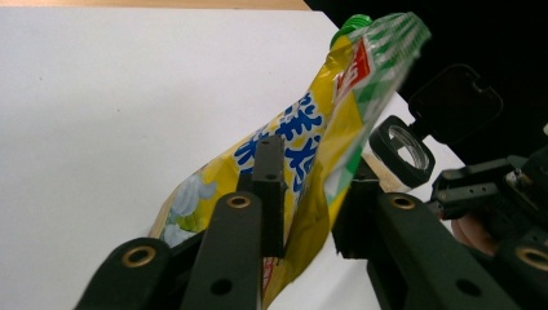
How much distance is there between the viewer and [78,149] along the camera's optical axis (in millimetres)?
207

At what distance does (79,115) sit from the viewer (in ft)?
0.725

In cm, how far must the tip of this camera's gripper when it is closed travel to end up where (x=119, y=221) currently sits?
15.0

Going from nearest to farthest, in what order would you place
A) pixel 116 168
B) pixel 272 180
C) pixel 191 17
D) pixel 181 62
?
pixel 272 180
pixel 116 168
pixel 181 62
pixel 191 17

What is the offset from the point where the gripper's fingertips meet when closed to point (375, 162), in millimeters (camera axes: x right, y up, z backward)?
(97, -1, -180)

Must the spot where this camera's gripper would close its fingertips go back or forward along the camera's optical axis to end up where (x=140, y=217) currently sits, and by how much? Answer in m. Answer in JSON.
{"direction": "forward", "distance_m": 0.091}

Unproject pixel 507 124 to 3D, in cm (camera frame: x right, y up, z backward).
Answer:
(74.8, 9.5, -88.3)

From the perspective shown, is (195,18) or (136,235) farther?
(195,18)

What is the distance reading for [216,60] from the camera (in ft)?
1.134

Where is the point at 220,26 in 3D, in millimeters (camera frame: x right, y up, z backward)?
(-73, 179, -389)

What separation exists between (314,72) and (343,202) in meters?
0.399

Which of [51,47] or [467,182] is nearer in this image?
[467,182]

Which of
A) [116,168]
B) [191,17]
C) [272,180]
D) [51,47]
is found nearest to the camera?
[272,180]

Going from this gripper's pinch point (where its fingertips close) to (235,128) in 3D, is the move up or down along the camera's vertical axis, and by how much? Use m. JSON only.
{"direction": "up", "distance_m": 0.034}

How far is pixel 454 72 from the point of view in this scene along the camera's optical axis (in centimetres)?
30.0

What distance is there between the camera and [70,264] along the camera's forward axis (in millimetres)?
169

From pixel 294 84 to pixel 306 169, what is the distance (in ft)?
1.045

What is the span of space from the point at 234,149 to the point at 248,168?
23mm

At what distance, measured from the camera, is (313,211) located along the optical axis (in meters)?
0.082

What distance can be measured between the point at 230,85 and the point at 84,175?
0.185 m

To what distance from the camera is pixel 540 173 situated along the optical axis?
0.196 meters

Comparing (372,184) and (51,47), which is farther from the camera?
(51,47)

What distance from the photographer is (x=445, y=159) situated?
520 mm

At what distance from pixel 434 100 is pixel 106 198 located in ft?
1.105

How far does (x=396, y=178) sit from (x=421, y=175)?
2.4cm

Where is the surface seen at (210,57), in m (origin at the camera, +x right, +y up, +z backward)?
(-0.077, 0.119, -0.342)

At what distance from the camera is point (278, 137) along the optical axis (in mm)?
103
